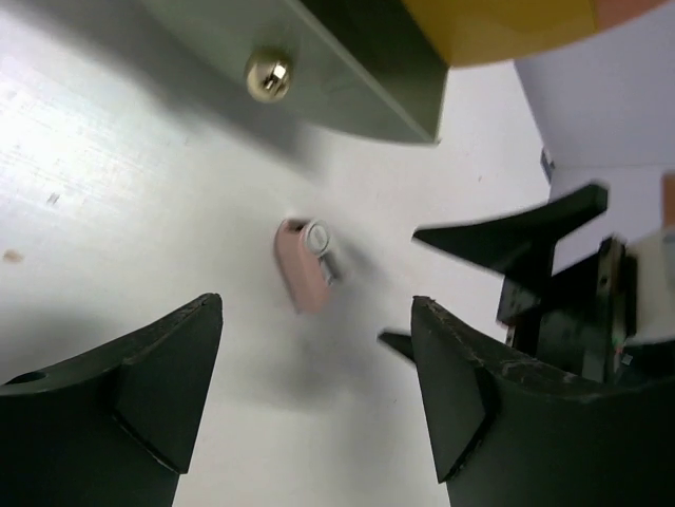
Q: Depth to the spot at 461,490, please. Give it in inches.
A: 3.7in.
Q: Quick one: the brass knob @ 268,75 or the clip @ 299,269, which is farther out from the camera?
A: The clip.
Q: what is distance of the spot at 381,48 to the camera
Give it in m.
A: 0.238m.
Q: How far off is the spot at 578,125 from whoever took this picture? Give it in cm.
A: 77.7cm.
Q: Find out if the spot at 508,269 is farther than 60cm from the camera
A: No.
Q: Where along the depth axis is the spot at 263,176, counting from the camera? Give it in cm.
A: 27.4cm.
